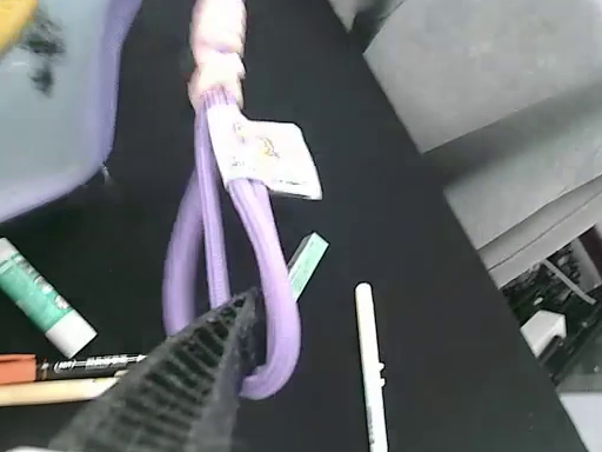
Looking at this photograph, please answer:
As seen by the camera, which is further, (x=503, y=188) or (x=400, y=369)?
(x=503, y=188)

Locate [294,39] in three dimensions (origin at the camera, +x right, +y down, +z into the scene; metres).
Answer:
(-0.006, -0.170, 0.484)

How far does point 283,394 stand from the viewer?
15.02 inches

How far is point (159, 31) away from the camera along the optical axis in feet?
1.384

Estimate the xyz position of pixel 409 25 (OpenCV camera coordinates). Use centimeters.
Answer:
(10.4, -19.2, 50.8)

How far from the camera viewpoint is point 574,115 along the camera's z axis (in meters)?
0.515

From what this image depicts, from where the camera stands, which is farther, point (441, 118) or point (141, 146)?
point (441, 118)

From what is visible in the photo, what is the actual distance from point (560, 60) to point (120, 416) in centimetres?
49.1

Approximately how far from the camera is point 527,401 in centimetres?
48.1

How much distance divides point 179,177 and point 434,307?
0.243 m

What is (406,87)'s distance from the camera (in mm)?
540

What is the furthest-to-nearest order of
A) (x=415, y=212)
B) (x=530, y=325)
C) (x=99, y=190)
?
(x=530, y=325) > (x=415, y=212) > (x=99, y=190)

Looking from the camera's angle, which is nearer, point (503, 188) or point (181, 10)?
point (181, 10)

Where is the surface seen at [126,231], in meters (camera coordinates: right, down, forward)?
(-0.119, 0.004, 0.365)

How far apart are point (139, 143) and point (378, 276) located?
217mm

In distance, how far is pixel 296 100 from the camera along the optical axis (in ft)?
1.521

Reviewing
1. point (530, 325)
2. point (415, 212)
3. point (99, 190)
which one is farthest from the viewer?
point (530, 325)

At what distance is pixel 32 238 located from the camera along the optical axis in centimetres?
33.7

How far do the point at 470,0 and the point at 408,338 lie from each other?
0.976ft

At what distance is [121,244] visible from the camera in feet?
1.183

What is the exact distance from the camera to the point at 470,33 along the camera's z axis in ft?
1.580

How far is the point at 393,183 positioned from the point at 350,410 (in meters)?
0.201

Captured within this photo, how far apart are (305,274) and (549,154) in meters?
0.309
